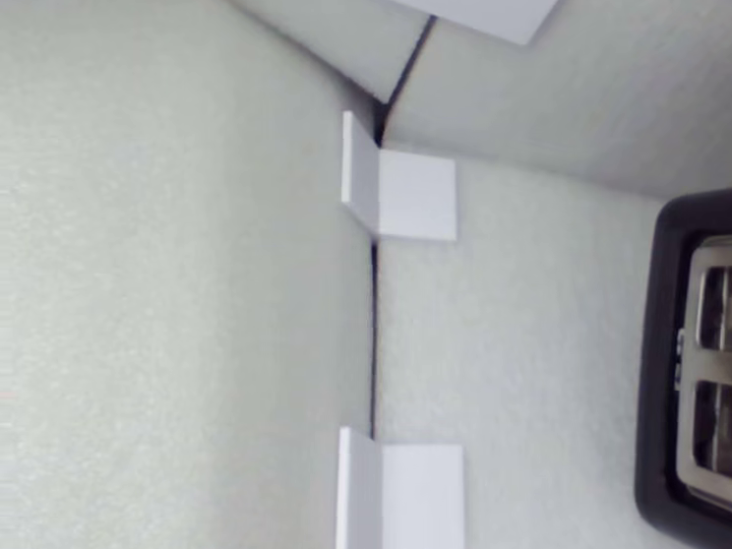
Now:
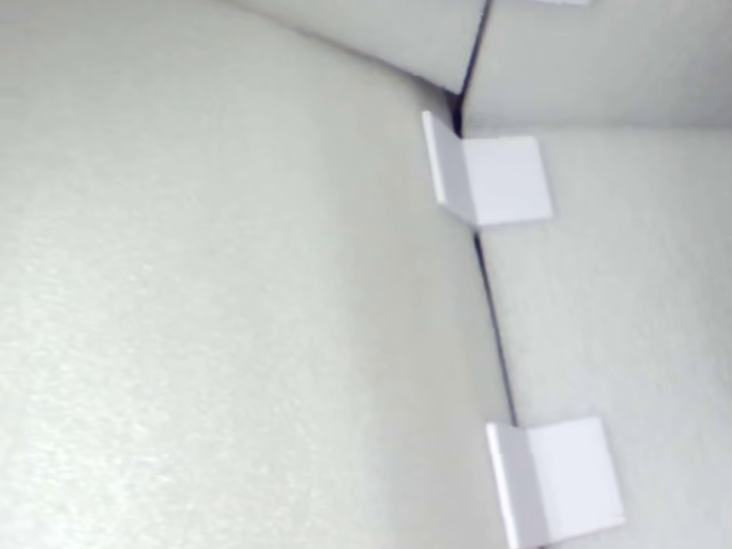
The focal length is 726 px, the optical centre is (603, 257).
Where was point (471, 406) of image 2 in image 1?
[330, 407]
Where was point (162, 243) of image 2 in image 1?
[45, 164]
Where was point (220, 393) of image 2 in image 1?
[66, 323]
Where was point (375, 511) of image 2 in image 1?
[201, 482]
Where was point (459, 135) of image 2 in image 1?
[378, 143]
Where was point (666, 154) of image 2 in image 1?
[577, 207]
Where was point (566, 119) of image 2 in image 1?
[487, 152]
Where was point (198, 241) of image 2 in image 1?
[81, 171]
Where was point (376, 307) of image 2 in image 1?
[251, 283]
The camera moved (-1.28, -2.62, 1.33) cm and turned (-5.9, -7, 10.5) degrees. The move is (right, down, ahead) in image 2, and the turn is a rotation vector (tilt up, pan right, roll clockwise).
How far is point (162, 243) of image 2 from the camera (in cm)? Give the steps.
Match in image 1: (45, 164)
Lens distortion: small
With the camera's turn undone = (45, 164) rotated by (5.9, 7, -10.5) degrees = (156, 187)
Shift in y = 187 - 243 = -56 px
Pixels from centre = 187 - 257 = -70 px
Depth = (focal length * move down - pixels from centre * move ahead) / shift = (726 * (-2.62) - (-70) * 1.33) / (-56) = (-1902.12 - (-93.1)) / (-56) = -1809.02 / (-56) = 32.3 cm
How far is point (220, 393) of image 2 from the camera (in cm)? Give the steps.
Match in image 1: (66, 323)
Lens distortion: small
With the camera's turn undone = (66, 323) rotated by (5.9, 7, -10.5) degrees = (209, 327)
Shift in y = 327 - 393 = -66 px
Pixels from centre = 327 - 257 = 70 px
Depth = (focal length * move down - pixels from centre * move ahead) / shift = (726 * (-2.62) - 70 * 1.33) / (-66) = (-1902.12 - 93.1) / (-66) = -1995.22 / (-66) = 30.2 cm
